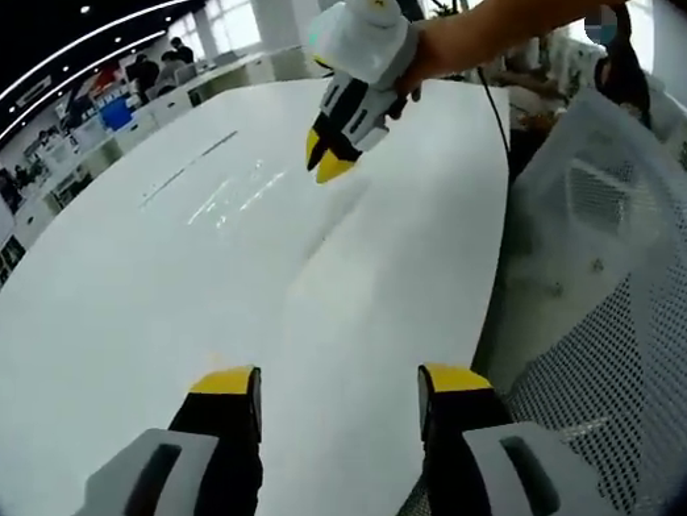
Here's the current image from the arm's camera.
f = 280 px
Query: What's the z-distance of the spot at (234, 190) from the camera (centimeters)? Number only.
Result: 40.2
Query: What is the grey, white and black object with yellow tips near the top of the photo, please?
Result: It appears to be another gripper, much like the one whose jaws show at the bottom.
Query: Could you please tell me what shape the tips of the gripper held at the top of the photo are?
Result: The tips are pointed, tapering like a beak.
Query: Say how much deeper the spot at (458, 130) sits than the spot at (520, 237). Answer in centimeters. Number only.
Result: 17.3
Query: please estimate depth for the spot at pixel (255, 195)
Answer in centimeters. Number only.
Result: 37.9
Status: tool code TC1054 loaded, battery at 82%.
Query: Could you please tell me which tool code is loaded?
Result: TC1054
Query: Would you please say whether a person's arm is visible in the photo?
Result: Yes, an arm reaches in from the upper right.
